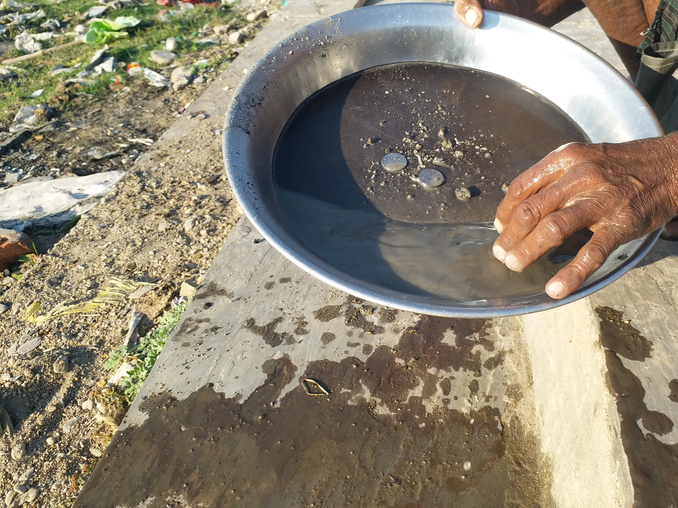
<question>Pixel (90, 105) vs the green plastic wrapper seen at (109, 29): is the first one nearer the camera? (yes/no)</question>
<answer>Yes.</answer>
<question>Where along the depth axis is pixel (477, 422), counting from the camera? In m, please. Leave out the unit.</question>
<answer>0.664</answer>
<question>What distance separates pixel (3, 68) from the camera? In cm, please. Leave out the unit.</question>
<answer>139.1</answer>
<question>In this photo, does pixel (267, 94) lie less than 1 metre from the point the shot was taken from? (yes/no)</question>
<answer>Yes.</answer>
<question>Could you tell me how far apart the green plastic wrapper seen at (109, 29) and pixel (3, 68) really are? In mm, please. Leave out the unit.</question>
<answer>241</answer>
